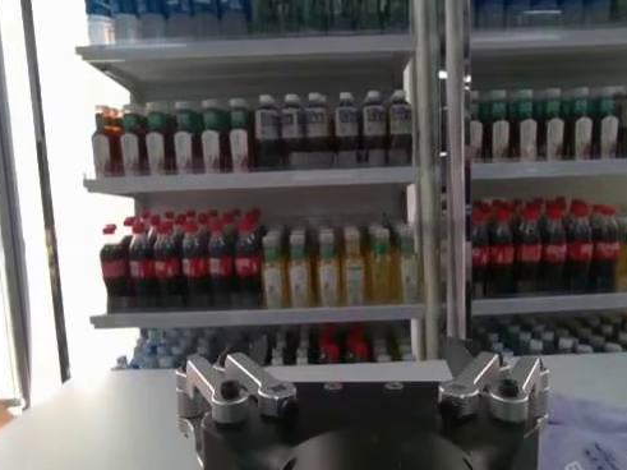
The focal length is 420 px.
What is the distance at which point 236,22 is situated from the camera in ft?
3.67

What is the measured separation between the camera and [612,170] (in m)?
1.08

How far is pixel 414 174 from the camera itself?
3.636 feet

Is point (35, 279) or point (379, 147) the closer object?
point (379, 147)

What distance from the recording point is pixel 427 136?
112.4cm

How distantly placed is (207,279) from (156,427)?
697 millimetres

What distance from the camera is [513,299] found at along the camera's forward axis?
1089mm

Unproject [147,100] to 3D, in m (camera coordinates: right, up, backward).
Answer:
(-0.562, 0.456, -1.454)

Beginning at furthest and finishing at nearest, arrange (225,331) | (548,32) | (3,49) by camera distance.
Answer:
(3,49), (225,331), (548,32)

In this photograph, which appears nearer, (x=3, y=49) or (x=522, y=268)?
(x=522, y=268)

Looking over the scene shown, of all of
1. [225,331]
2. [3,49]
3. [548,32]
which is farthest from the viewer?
[3,49]

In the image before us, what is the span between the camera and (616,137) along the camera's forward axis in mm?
1093

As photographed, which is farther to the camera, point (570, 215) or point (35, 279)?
point (35, 279)

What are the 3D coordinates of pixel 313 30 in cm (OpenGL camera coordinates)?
(0.1, 54.8, -113.4)

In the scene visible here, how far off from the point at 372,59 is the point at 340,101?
0.565 feet

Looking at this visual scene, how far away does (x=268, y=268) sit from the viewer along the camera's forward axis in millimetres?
1120

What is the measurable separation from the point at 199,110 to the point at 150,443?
0.90 metres

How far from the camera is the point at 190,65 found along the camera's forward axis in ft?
3.95

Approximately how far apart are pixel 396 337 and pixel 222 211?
0.71 m

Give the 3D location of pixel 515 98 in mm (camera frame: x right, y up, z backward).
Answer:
(544, 365, -1114)

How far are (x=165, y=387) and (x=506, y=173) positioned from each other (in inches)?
38.17

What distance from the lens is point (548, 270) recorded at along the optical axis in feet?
3.63

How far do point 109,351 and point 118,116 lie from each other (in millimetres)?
1073
